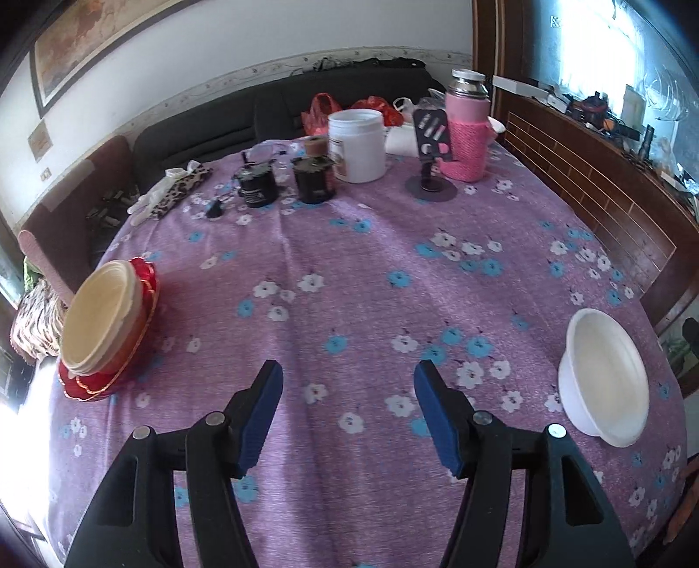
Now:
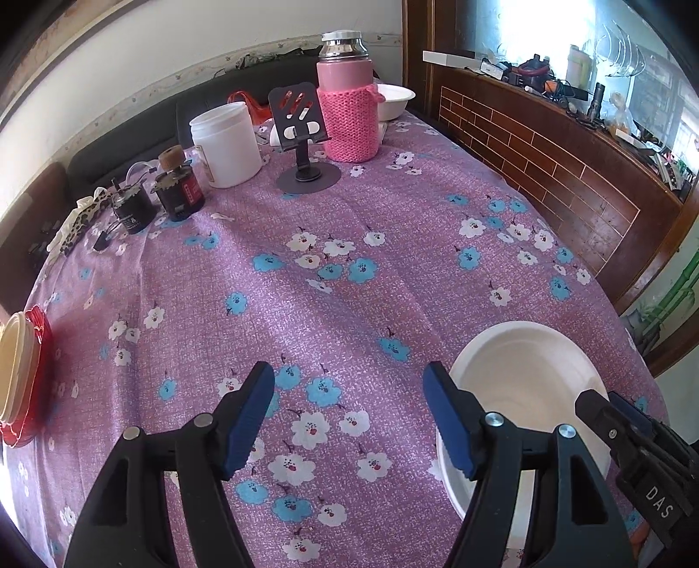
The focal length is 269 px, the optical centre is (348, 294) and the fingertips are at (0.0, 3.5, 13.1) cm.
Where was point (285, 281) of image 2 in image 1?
[447, 266]
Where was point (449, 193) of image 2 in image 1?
[540, 219]
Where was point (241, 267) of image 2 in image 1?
[404, 251]
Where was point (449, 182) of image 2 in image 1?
[540, 210]
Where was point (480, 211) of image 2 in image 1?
[563, 236]
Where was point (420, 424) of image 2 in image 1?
[542, 370]
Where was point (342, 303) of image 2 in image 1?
[483, 288]
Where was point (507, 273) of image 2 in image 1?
[581, 283]
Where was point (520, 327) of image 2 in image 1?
[596, 312]
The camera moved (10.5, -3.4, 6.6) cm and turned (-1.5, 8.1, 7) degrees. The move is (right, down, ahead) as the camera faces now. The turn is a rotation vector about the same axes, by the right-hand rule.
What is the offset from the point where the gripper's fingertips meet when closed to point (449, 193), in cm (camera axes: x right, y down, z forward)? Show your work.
Same point in image 1: (540, 219)
Lens distortion: too large to triangulate
Depth by eye ≈ 27.3 cm
Right of the camera ≈ 11.3 cm
Down from the camera ≈ -11.4 cm
From the fingertips = (right, down, depth) - fingertips = (11.3, -11.4, 27.3) - (0.0, 3.5, 13.1) = (11.3, -14.9, 14.2) cm
Between the fingers? no
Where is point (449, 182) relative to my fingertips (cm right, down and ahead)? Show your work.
Same point in image 1: (540, 210)
Lens distortion: too large to triangulate
Depth by eye ≈ 28.2 cm
Right of the camera ≈ 11.9 cm
Down from the camera ≈ -13.2 cm
From the fingertips = (right, down, depth) - fingertips = (11.9, -13.2, 28.2) - (0.0, 3.5, 13.1) = (11.9, -16.7, 15.1) cm
Between the fingers? no
